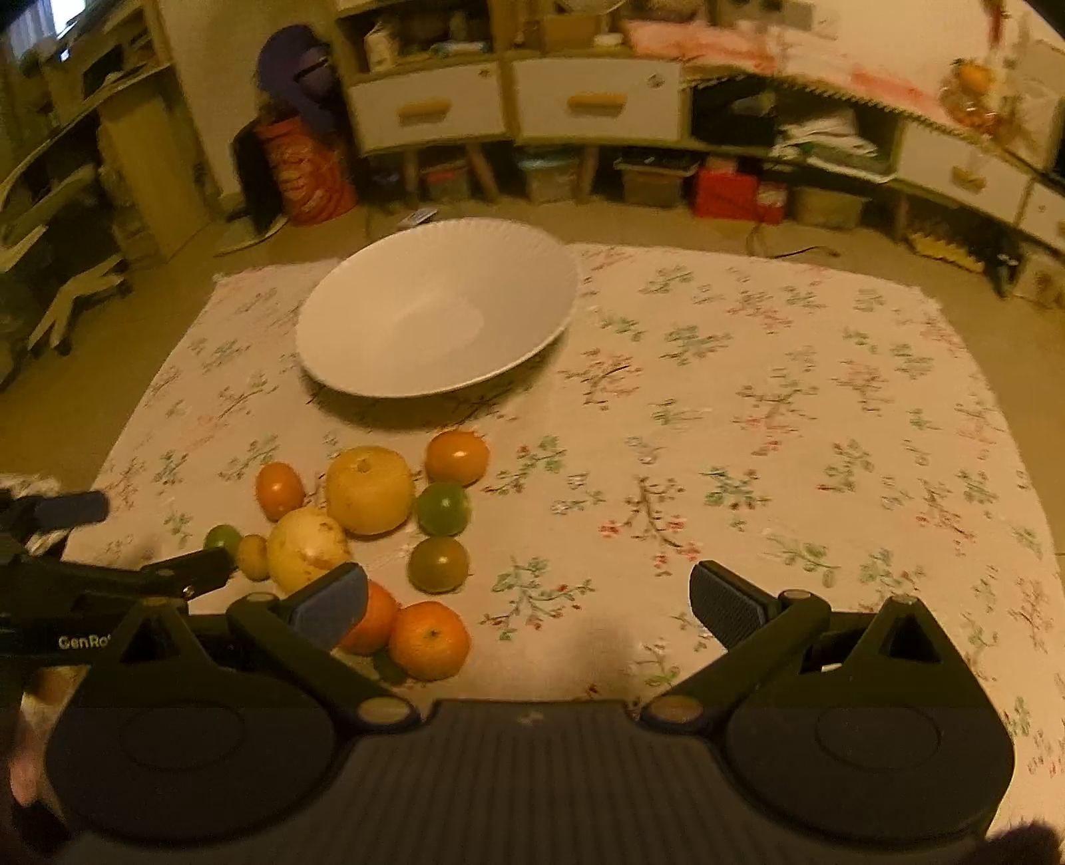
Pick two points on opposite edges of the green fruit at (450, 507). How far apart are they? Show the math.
Actual span: about 3.0 cm
Edge pixels: (415, 509), (470, 507)
Apparent span = sqrt((470 - 415)^2 + (509 - 507)^2) = 55 px
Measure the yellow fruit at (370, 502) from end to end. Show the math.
Actual span: about 4.9 cm
Edge pixels: (364, 446), (374, 534)
Apparent span = sqrt((374 - 364)^2 + (534 - 446)^2) = 89 px
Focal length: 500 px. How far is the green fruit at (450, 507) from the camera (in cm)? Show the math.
Depth = focal length * actual span / apparent span = 500 * 3.0 / 55 = 27.3 cm
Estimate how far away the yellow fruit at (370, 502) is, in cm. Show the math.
Depth = focal length * actual span / apparent span = 500 * 4.9 / 89 = 27.5 cm
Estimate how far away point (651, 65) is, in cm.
77.9
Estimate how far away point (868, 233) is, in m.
1.017
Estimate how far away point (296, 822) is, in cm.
3.4
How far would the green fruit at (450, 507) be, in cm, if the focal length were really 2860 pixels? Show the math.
Depth = focal length * actual span / apparent span = 2860 * 3.0 / 55 = 156.0 cm
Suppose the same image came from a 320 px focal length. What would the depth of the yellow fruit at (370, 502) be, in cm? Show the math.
Depth = focal length * actual span / apparent span = 320 * 4.9 / 89 = 17.6 cm
